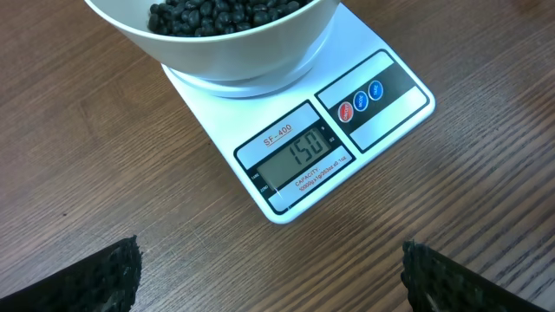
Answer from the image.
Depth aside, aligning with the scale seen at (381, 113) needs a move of 74 mm right and 11 mm up.
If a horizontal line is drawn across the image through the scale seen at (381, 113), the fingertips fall below it.
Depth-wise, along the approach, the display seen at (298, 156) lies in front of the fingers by 106 mm.
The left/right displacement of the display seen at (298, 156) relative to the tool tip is 14 mm right.
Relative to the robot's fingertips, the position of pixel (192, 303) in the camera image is lower.
